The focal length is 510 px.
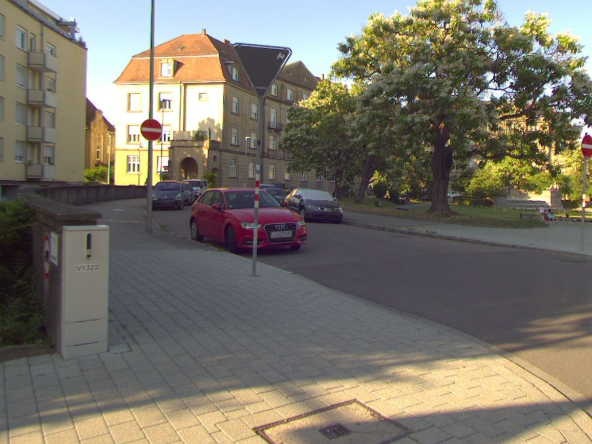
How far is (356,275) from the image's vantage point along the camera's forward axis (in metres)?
8.60

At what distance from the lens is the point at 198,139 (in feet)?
202

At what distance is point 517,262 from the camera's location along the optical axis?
31.9 feet

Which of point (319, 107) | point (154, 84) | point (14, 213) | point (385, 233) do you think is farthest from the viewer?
point (154, 84)

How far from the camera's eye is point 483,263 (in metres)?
9.63

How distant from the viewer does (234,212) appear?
11.5 meters

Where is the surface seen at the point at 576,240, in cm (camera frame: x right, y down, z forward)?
(804, 53, 1410)

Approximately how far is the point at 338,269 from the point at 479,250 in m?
4.56

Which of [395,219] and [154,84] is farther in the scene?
[154,84]

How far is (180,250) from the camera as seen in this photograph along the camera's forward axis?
1021 cm

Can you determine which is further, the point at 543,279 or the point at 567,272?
the point at 567,272

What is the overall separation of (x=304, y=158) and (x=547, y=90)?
22251 mm

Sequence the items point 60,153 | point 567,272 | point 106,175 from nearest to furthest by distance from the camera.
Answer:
point 567,272 → point 60,153 → point 106,175

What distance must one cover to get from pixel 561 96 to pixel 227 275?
17.9 metres

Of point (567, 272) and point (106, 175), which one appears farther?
point (106, 175)

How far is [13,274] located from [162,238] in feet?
22.2

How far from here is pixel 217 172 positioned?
64.1m

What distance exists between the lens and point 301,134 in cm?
4005

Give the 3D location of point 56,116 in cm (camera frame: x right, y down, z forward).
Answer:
(-2062, -883, 4506)

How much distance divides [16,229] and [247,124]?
6594 cm

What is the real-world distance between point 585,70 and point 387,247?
14.0 meters

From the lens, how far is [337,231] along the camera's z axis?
16225 millimetres

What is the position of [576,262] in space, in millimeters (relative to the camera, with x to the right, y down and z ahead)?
(5698, 793, 10013)
